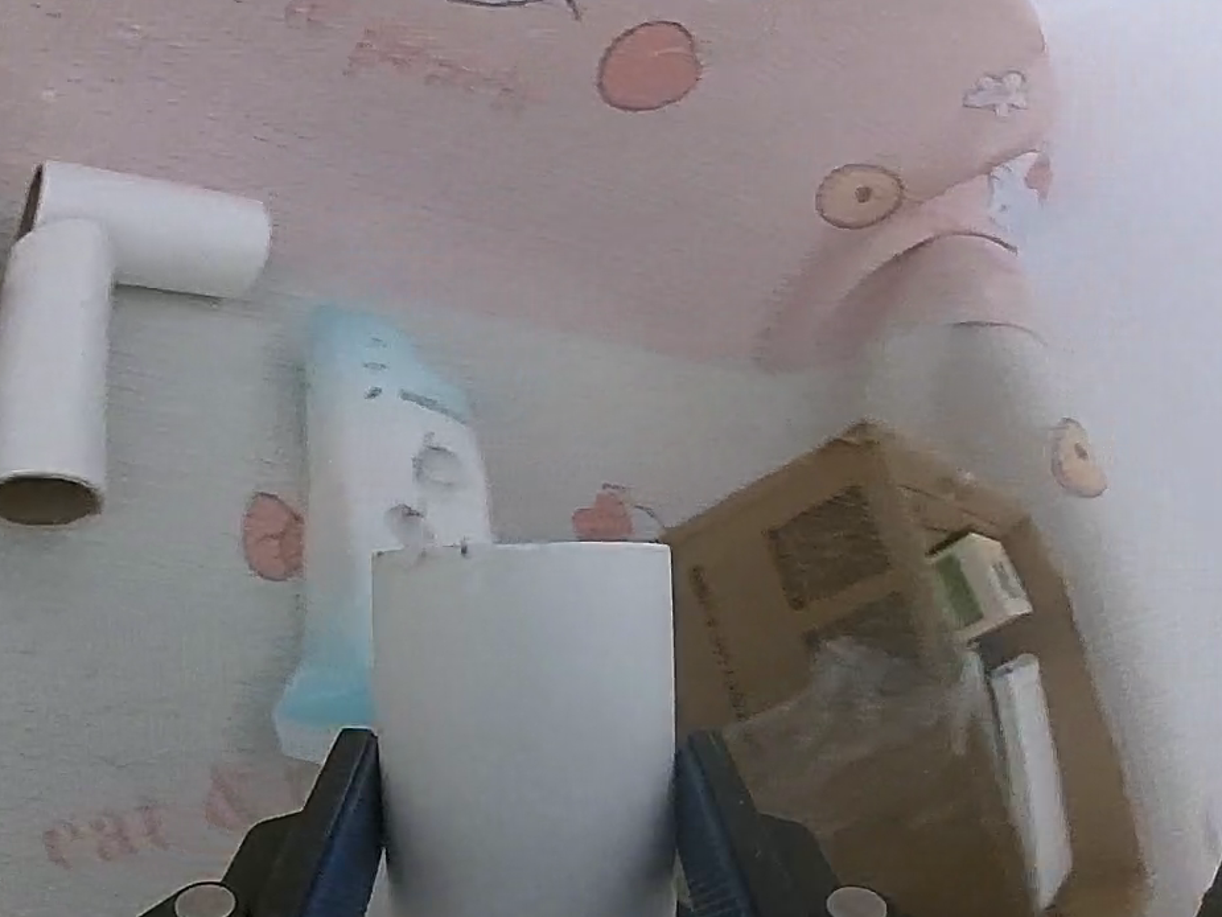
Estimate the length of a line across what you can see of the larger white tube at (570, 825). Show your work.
Physical size ≈ 3.9 cm
Opposite edges: (386, 825), (671, 825)
Apparent size = 671 - 386 = 285 px
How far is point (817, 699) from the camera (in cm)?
22.3
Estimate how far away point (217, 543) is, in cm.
28.2
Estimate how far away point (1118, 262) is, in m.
0.536
